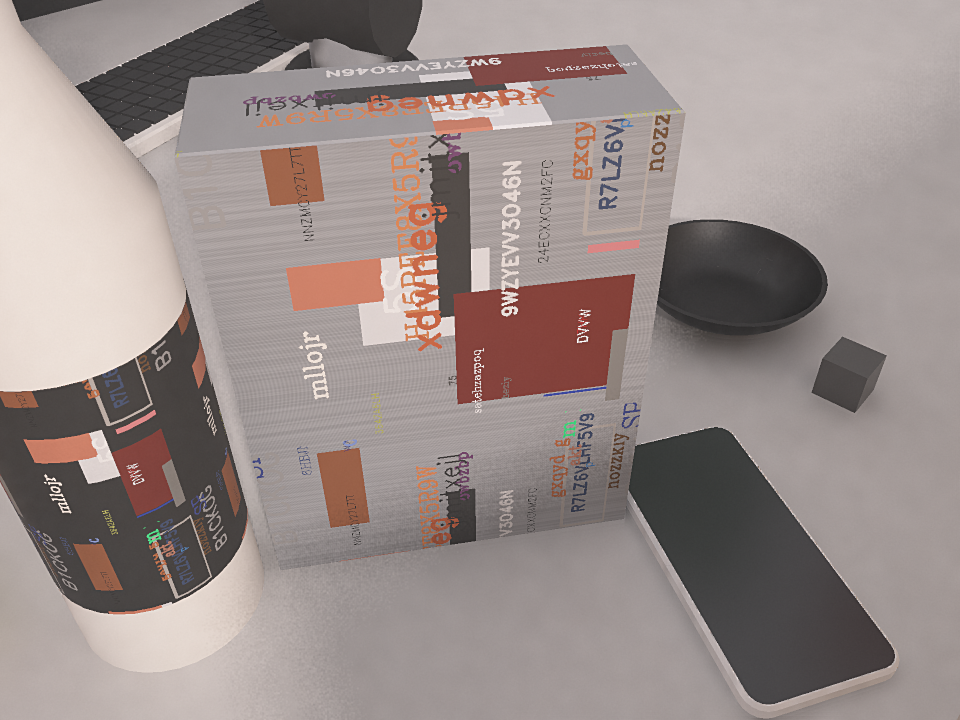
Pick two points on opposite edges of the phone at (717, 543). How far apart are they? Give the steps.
Actual size ≈ 14.0 cm
Opposite edges: (643, 443), (833, 697)
Apparent size = √((833 - 643)² + (697 - 443)²) = 317 px
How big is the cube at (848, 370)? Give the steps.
Actual size ≈ 3.3 cm
Opposite edges: (835, 403), (860, 344)
Apparent size = √((860 - 835)² + (403 - 344)²) = 64 px
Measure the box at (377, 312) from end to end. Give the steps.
Actual size ≈ 15.6 cm
Opposite edges: (217, 325), (658, 291)
Apparent size = √((658 - 217)² + (325 - 291)²) = 442 px
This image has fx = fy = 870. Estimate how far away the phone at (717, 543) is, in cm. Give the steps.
Distance from the camera = focal length · actual size / apparent size = 870 · 14.0 / 317 = 38.4 cm
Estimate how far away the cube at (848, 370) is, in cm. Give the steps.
Distance from the camera = focal length · actual size / apparent size = 870 · 3.3 / 64 = 44.9 cm
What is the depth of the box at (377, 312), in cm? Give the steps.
Distance from the camera = focal length · actual size / apparent size = 870 · 15.6 / 442 = 30.7 cm
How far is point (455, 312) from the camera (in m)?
0.306
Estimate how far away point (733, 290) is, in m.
0.531
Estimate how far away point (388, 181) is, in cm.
26.9
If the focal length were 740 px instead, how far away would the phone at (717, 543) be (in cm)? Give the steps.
Distance from the camera = focal length · actual size / apparent size = 740 · 14.0 / 317 = 32.7 cm
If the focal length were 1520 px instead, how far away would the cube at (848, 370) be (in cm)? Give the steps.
Distance from the camera = focal length · actual size / apparent size = 1520 · 3.3 / 64 = 78.4 cm
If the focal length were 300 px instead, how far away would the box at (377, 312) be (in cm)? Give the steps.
Distance from the camera = focal length · actual size / apparent size = 300 · 15.6 / 442 = 10.6 cm
